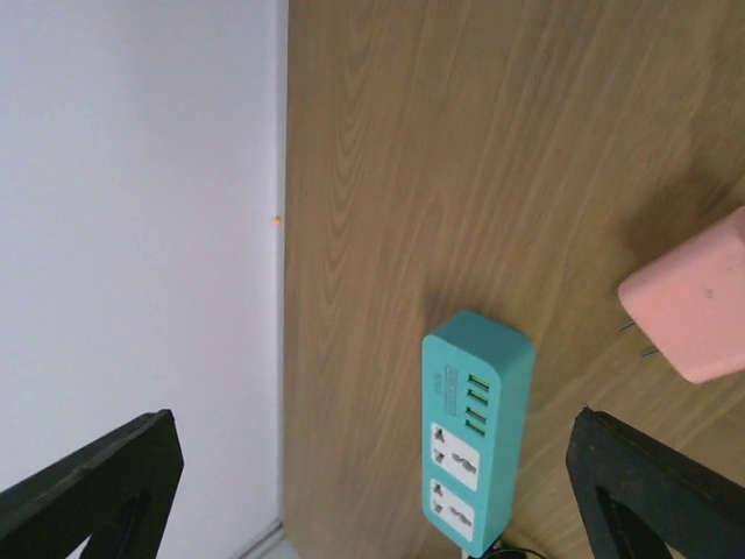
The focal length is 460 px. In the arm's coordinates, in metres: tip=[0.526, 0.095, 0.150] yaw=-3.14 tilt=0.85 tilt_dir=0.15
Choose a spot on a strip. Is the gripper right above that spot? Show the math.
Strip: pixel (477, 427)
Spot straight below the gripper: (642, 237)
Error right in the image ≈ -0.036 m
Error up in the image ≈ -0.113 m
Image right, in the arm's axes = (cos(yaw), sin(yaw)) = (cos(-3.14), sin(-3.14)) = (-1.000, -0.002)
Image up, in the arm's axes = (-sin(yaw), cos(yaw)) = (0.002, -1.000)
Move = error right × image right + error up × image up = -0.036 × (-1.000, -0.002) + (-0.113) × (0.002, -1.000) = (0.036, 0.113) m
New position = tip + move = (0.526, 0.095) + (0.036, 0.113) = (0.562, 0.208) m
Distance to move = √(0.036² + 0.113²) = 0.119 m
Lined up (within 0.02 m)? 0.119 ≥ 0.02, so no
